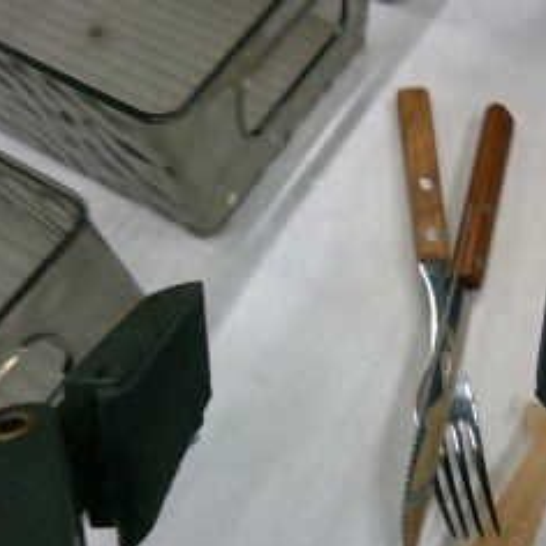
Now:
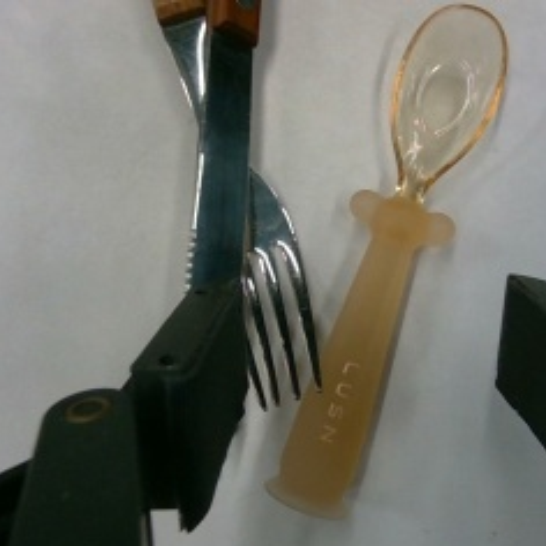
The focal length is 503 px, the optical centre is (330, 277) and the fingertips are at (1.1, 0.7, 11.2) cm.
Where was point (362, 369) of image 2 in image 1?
[525, 530]
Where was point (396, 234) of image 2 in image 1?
out of view
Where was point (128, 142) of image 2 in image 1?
[375, 324]
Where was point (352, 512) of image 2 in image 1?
out of view
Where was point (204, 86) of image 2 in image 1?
[444, 305]
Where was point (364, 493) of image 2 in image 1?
out of view
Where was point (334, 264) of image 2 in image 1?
[500, 448]
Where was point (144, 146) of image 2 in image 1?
[386, 330]
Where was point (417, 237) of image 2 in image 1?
out of view
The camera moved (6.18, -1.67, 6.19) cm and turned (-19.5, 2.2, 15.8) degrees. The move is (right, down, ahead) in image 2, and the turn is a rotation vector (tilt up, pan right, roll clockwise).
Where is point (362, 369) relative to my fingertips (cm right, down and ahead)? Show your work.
Same point in image 1: (525, 530)
Lens distortion: small
Corrected for the turn = (525, 530) rotated by (19.5, -2.2, -15.8) degrees = (521, 288)
Disparity in x = 521 - 362 = 159 px
Pixels from centre = 521 - 330 = 191 px
Depth = (focal length * move right - pixels from centre * move ahead) / disparity = (503 * 6.18 - 191 * 6.19) / 159 = (3108.54 - 1182.29) / 159 = 1926.25 / 159 = 12.1 cm
Right of the camera = (x - centre x) * depth / focal length = (362 - 330) * 12.1 / 503 = 0.8 cm
Down from the camera = (y - centre y) * depth / focal length = (369 - 277) * 12.1 / 503 = 2.2 cm
Offset = (right, down, depth) - fingertips = (0.8, 2.2, 12.1) - (1.1, 0.7, 11.2) = (-0.3, 1.5, 0.9) cm
Between the fingers? maybe
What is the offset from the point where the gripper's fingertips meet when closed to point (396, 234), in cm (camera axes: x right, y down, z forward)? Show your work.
Same point in image 1: out of view, so can't triangulate
Depth: about 12.8 cm
Right of the camera = (x - centre x) * depth / focal length = (396 - 330) * 12.8 / 503 = 1.7 cm
Down from the camera = (y - centre y) * depth / focal length = (234 - 277) * 12.8 / 503 = -1.1 cm
Offset = (right, down, depth) - fingertips = (1.7, -1.1, 12.8) - (1.1, 0.7, 11.2) = (0.6, -1.8, 1.6) cm
Between the fingers? no
